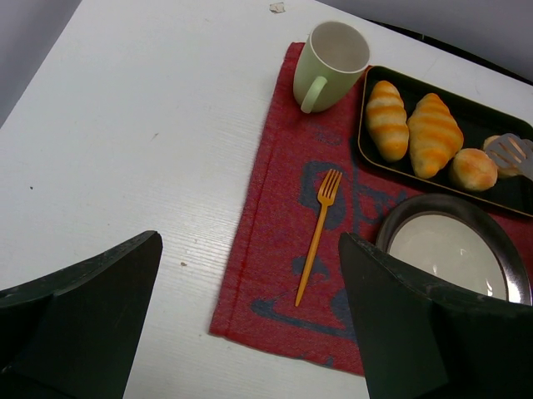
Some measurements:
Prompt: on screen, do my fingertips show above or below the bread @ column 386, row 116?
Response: below

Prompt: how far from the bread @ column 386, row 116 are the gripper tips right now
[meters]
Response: 0.373 meters

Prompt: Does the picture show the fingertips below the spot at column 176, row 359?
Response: no

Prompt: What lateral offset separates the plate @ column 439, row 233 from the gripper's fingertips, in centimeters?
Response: right: 24.6 centimeters

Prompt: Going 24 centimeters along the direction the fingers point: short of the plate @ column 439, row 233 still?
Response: no

